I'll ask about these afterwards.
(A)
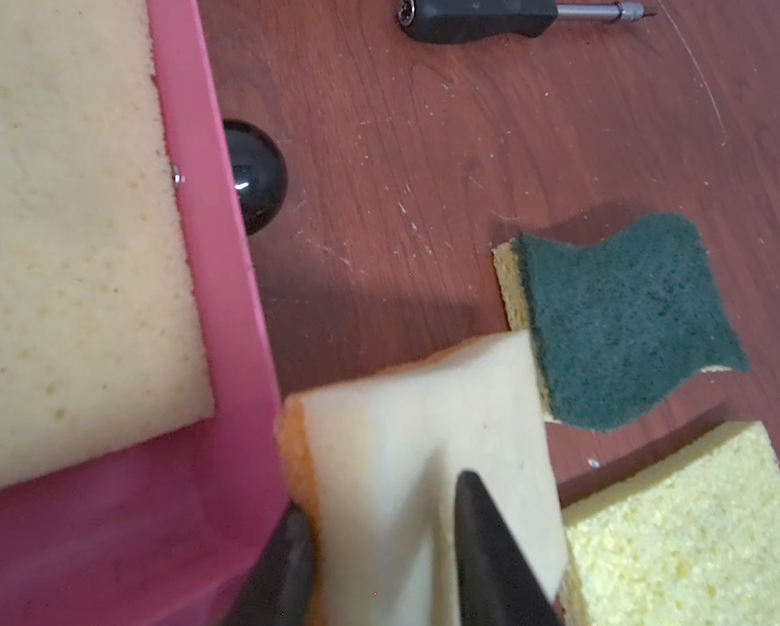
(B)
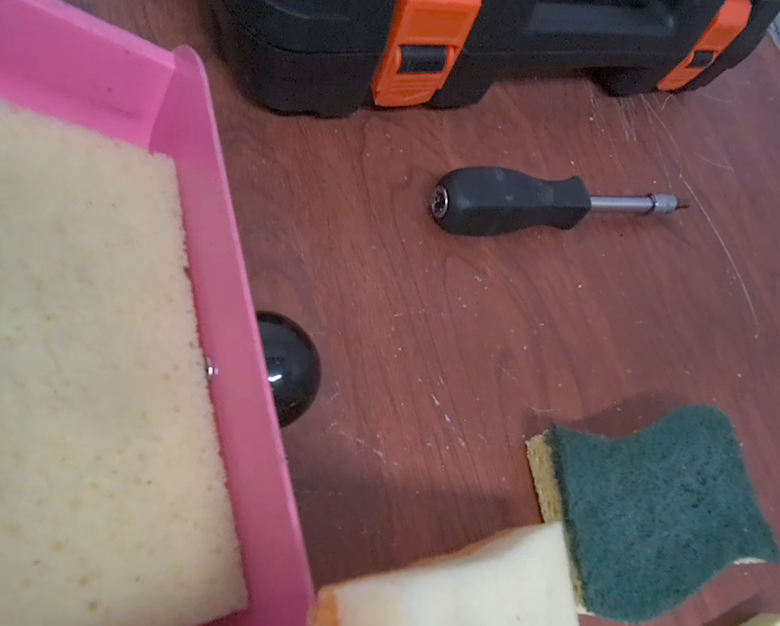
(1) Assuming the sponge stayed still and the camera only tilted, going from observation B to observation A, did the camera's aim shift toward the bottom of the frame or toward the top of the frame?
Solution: toward the bottom of the frame
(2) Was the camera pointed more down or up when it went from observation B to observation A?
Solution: down
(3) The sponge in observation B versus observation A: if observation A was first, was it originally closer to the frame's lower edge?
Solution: no
